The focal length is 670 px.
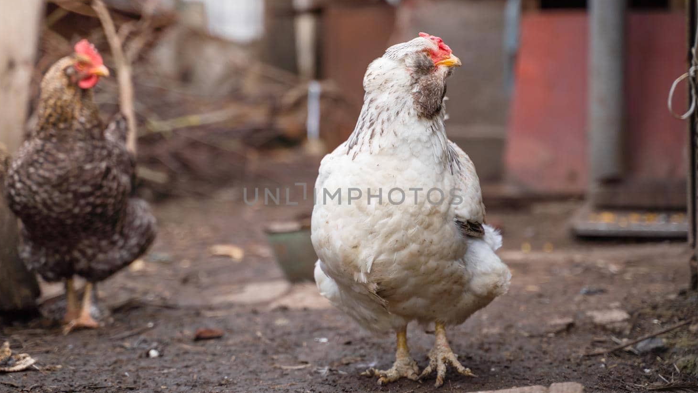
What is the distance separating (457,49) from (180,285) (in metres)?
4.01

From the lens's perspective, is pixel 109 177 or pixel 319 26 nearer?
pixel 109 177

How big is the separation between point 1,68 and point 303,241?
2150mm

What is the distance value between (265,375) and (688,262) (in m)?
2.65

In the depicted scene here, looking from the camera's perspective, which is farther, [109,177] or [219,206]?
[219,206]

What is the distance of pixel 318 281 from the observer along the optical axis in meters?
3.01

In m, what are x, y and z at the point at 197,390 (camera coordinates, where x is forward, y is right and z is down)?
(2.94, -0.67, 0.86)

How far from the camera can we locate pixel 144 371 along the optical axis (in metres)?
3.19

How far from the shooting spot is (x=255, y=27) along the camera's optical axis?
47.2 feet

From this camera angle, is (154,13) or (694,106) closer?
(694,106)

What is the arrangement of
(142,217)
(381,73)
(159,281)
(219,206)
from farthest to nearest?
(219,206), (159,281), (142,217), (381,73)

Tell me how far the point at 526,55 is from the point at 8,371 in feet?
18.1

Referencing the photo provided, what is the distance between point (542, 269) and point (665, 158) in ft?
7.56

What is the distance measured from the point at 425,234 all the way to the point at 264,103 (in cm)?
657

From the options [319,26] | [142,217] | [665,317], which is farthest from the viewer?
[319,26]

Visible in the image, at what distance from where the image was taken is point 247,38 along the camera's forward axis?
45.3 feet

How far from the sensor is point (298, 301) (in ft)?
14.3

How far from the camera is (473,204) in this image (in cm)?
271

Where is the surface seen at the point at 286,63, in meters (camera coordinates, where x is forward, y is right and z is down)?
(11.60, -1.09, -2.32)

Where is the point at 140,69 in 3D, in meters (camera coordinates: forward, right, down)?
(7.18, -2.25, -1.37)

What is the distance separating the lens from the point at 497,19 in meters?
7.10

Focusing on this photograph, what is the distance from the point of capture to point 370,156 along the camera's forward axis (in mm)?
2612

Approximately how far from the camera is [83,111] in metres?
3.65
